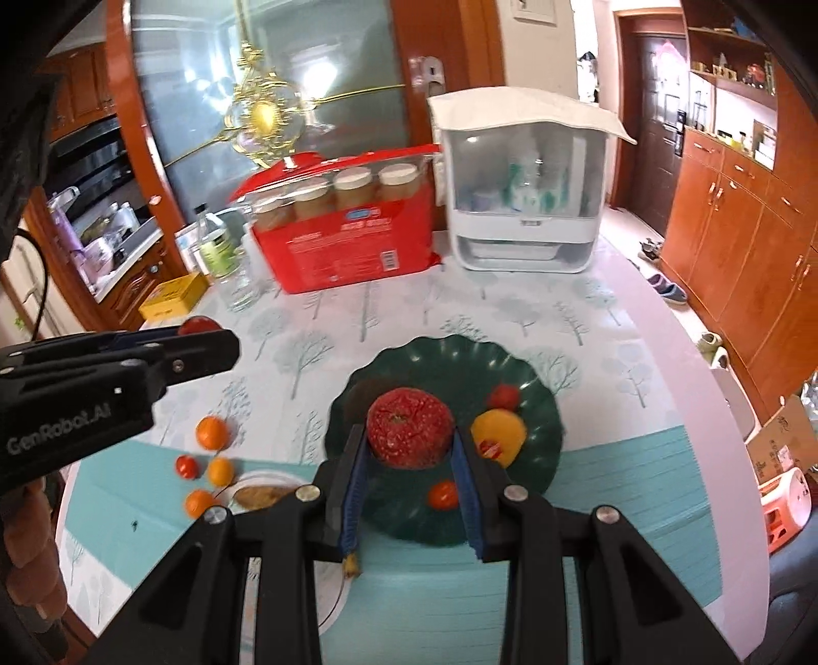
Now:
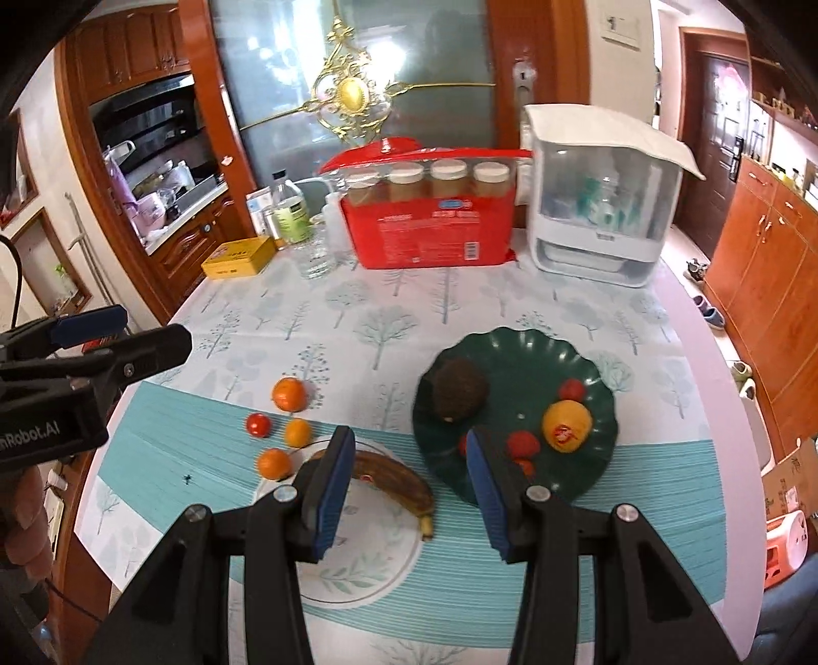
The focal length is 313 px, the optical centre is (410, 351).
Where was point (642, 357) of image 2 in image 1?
[589, 346]
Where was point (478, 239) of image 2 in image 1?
[394, 246]
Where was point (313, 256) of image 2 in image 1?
[237, 288]
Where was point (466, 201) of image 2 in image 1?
[374, 208]
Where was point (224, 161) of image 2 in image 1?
[152, 201]
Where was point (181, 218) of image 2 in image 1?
[128, 261]
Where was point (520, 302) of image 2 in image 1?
[445, 307]
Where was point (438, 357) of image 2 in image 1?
[351, 379]
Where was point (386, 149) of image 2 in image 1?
[289, 167]
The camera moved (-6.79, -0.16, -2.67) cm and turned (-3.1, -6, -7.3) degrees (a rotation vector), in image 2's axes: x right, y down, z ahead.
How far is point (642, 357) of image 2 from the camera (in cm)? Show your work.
In image 1: (589, 346)
Lens distortion: too large to triangulate
Depth ~ 37.3 cm
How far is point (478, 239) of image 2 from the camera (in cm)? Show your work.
In image 1: (394, 246)
Lens distortion: too large to triangulate
Depth ~ 49.9 cm
